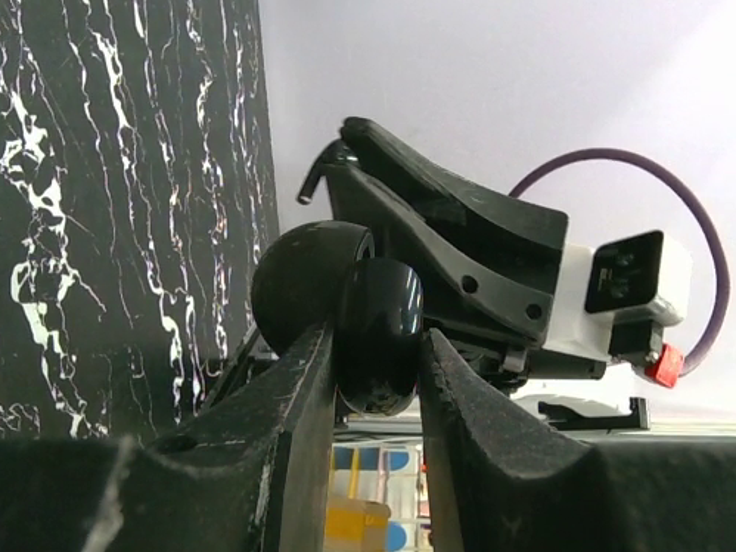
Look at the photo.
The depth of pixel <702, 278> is 84.8 cm.
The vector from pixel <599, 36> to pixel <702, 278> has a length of 39.1 cm.
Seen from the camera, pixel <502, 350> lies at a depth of 27.7 cm.
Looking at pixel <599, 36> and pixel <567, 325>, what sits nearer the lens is pixel <567, 325>.
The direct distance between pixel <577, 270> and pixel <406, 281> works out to 18.5 cm.
